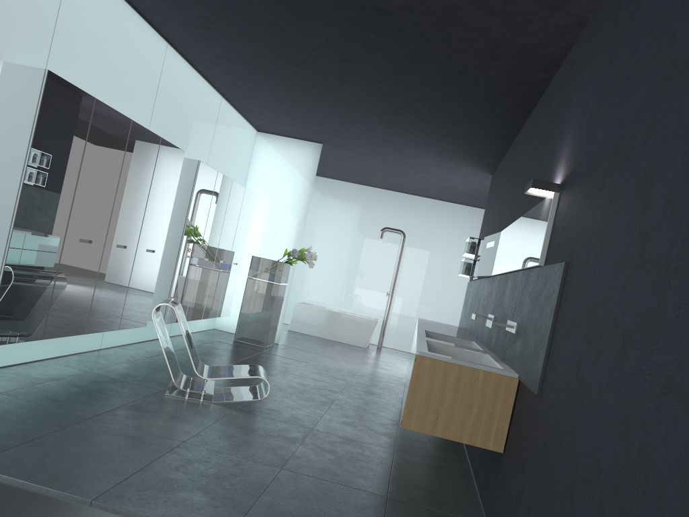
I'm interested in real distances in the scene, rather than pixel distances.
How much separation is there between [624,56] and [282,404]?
4.64 metres

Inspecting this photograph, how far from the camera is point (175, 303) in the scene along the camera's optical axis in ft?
19.9

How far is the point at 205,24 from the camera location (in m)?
6.34

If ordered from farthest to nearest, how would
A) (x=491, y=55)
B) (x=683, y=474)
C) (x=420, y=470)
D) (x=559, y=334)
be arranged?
(x=491, y=55) > (x=420, y=470) > (x=559, y=334) > (x=683, y=474)

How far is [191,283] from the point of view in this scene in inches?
334

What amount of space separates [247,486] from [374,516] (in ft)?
2.81

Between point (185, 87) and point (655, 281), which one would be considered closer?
point (655, 281)

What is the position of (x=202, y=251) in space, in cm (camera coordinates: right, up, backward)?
(-205, 29, -865)

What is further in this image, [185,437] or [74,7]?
[74,7]

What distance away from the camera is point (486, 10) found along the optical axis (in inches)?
186

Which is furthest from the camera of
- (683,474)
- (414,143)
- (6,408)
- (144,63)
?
(414,143)

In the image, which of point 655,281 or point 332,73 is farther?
point 332,73

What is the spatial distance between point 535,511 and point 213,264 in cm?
697

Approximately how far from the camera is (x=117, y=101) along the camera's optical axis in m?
6.39

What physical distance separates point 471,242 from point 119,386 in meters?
5.44

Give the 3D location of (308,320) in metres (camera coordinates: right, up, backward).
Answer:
(-0.82, -1.12, -13.58)

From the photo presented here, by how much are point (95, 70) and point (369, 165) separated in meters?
6.92

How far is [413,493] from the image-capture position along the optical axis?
451 centimetres

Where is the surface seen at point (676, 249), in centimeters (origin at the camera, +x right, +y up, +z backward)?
(112, 7, -202)

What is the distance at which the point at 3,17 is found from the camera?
15.1ft

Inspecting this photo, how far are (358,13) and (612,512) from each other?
4.54 meters

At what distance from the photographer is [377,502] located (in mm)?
4170

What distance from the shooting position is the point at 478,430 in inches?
165
